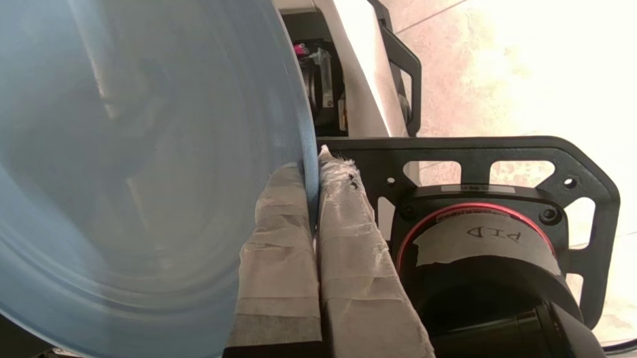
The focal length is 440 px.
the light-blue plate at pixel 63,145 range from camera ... 19.1 cm
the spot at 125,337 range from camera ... 19.3 cm
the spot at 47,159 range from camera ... 19.3 cm
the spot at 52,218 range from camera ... 20.2 cm
